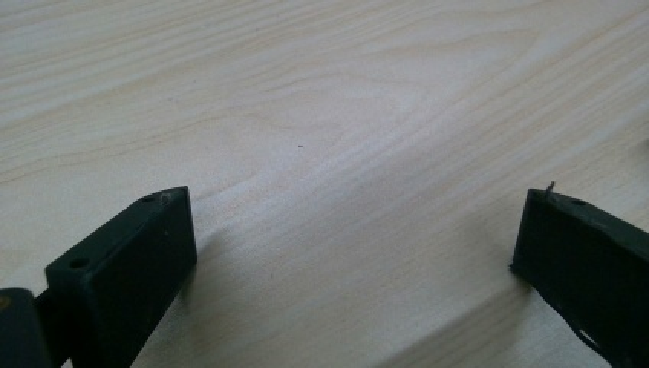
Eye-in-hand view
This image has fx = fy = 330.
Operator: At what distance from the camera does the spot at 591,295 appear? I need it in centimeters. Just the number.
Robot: 6.2
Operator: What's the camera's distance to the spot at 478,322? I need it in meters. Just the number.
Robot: 0.092
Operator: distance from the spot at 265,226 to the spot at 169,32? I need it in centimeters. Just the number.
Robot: 9.9
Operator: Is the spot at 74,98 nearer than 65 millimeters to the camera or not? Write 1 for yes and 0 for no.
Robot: 0
